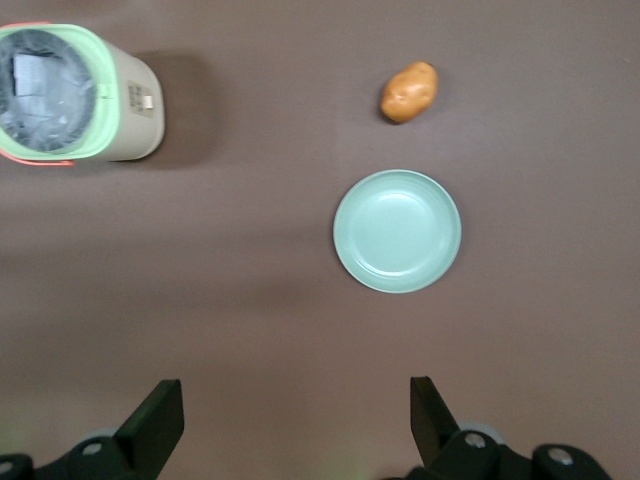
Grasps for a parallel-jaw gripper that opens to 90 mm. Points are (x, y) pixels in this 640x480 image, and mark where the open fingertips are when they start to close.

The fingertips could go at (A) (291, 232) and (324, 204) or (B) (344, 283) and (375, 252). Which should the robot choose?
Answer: B

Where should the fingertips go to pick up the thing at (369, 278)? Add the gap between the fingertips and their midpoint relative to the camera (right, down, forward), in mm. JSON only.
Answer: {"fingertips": [[351, 179], [382, 222]], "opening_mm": 87, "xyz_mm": [70, -65, 631]}

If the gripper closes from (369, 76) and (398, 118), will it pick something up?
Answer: No

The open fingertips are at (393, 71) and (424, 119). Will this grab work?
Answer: Yes

